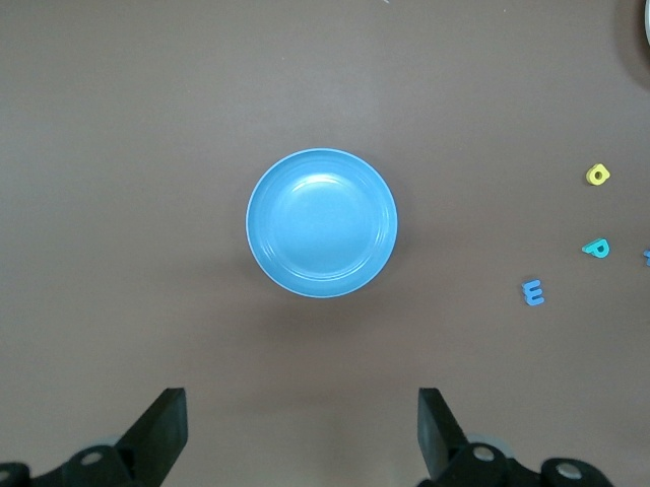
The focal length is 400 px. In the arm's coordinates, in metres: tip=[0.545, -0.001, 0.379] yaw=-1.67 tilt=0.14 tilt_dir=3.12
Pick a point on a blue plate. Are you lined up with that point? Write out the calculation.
Blue plate: at (321, 215)
Spot straight below the gripper: (317, 230)
Gap right in the image ~ 0.006 m
Gap up in the image ~ 0.021 m
Image right, in the arm's axes = (cos(yaw), sin(yaw)) = (cos(-1.67), sin(-1.67)) = (-0.099, -0.995)
Image up, in the arm's axes = (-sin(yaw), cos(yaw)) = (0.995, -0.099)
Move = gap right * image right + gap up * image up = 0.006 * (-0.099, -0.995) + 0.021 * (0.995, -0.099) = (0.020, -0.008) m
Target = tip + move = (0.545, -0.001) + (0.020, -0.008) = (0.565, -0.009) m
Distance to move = sqrt(0.020**2 + (-0.008)**2) = 0.022 m
Lined up (within 0.02 m)? 0.022 >= 0.02, so no
